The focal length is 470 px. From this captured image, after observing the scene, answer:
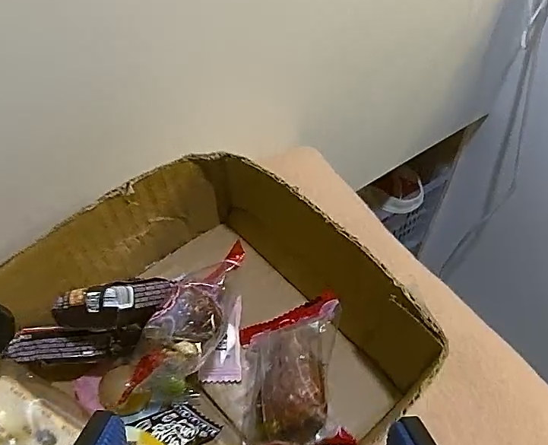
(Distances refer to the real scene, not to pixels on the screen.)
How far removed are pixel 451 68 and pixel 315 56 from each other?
0.709 ft

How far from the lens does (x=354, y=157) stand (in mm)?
459

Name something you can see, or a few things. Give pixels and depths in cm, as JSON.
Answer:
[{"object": "box", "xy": [410, 308], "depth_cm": 19.2}]

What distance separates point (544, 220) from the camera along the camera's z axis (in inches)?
24.13

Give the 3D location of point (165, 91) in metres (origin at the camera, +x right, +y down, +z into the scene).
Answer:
(-0.064, -0.080, 0.269)

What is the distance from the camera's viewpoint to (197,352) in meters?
0.198

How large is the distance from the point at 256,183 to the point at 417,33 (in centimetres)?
25.3

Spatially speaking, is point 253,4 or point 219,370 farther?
point 253,4

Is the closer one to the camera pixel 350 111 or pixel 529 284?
pixel 350 111

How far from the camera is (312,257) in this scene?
242mm

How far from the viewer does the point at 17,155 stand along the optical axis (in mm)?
224

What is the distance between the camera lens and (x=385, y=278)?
202 millimetres

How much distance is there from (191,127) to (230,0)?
0.088m

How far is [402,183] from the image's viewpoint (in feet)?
2.160

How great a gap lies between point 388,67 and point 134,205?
26.9 centimetres

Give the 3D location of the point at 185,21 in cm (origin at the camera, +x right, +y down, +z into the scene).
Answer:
(-4.8, -11.6, 24.6)

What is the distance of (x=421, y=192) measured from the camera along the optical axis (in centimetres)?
64.6

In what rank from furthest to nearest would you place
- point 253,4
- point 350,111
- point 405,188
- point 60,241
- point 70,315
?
point 405,188 → point 350,111 → point 253,4 → point 60,241 → point 70,315
